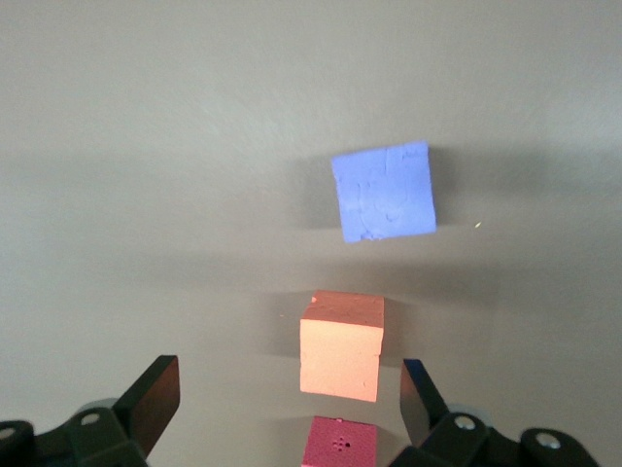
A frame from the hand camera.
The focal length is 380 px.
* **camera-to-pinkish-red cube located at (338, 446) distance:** 327 millimetres
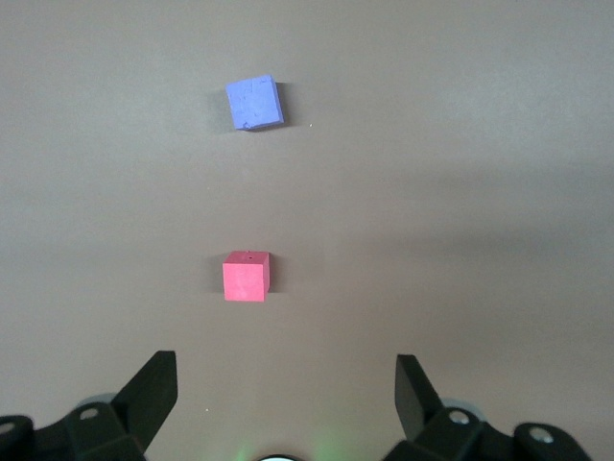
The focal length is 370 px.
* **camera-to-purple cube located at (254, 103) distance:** 489 millimetres
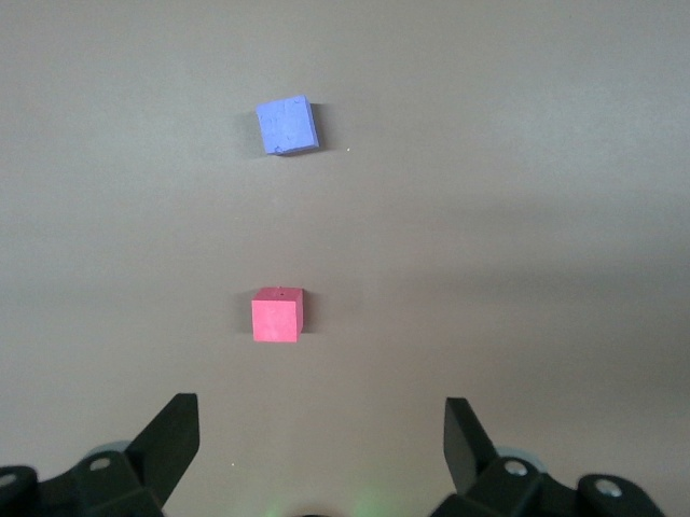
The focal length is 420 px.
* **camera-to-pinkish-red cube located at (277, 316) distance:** 560 millimetres
